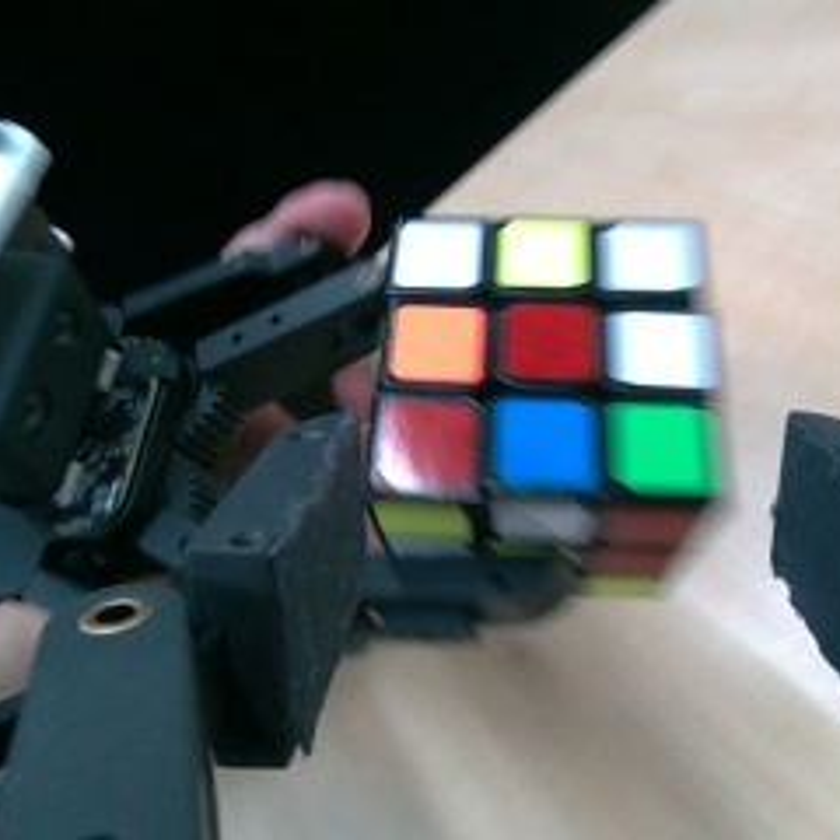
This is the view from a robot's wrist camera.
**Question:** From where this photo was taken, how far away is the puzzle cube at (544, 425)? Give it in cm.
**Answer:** 12.4

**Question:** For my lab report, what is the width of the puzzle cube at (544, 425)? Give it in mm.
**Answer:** 55

